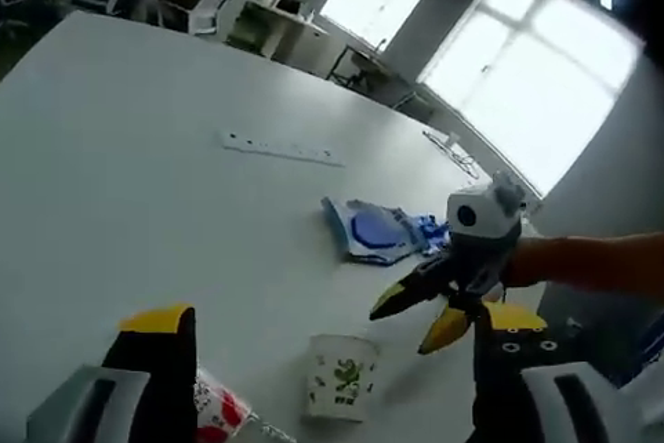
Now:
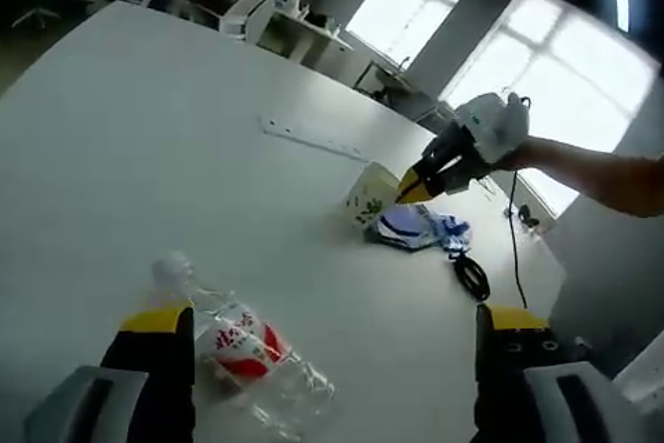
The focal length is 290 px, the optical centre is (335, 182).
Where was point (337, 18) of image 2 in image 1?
[310, 3]
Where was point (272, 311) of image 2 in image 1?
[240, 356]
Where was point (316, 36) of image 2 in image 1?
[290, 23]
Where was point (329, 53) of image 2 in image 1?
[303, 39]
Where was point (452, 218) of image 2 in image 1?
[432, 219]
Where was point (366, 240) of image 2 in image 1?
[340, 260]
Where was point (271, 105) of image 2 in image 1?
[234, 113]
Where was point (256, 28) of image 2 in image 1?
[227, 19]
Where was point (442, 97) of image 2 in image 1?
[420, 79]
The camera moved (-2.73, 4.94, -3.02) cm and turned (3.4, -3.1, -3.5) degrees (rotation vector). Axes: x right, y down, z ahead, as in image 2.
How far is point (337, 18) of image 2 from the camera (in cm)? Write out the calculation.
Same point in image 1: (310, 3)
Lens distortion: too large to triangulate
Depth ~ 463.6 cm
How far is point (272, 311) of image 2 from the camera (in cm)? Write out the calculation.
Same point in image 1: (240, 356)
Lens distortion: too large to triangulate
Depth ~ 25.1 cm
